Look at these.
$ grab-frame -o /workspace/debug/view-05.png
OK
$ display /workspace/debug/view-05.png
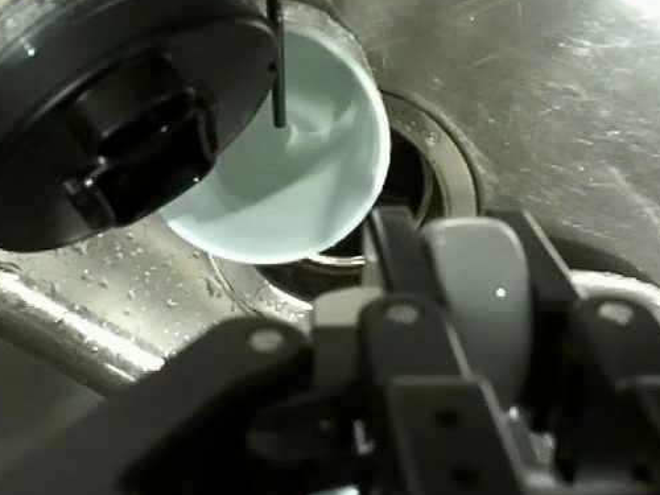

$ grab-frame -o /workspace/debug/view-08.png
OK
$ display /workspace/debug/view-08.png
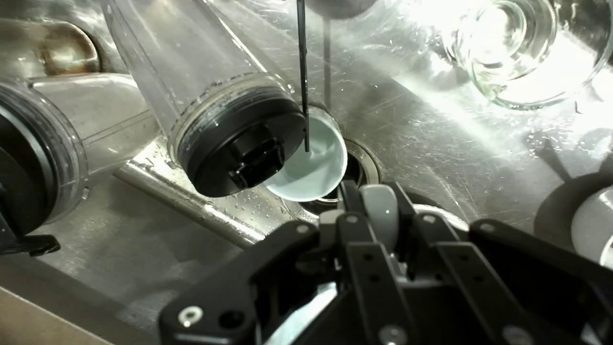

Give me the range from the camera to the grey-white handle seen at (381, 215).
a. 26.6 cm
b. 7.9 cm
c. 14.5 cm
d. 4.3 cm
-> c
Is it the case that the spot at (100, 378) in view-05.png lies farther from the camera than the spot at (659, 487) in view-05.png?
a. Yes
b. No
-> a
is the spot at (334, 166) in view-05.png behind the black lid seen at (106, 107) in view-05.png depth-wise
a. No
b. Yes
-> b
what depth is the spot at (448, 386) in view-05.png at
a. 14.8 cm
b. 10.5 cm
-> b
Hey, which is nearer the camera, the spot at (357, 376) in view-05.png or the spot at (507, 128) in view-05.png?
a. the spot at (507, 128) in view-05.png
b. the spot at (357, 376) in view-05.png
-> b
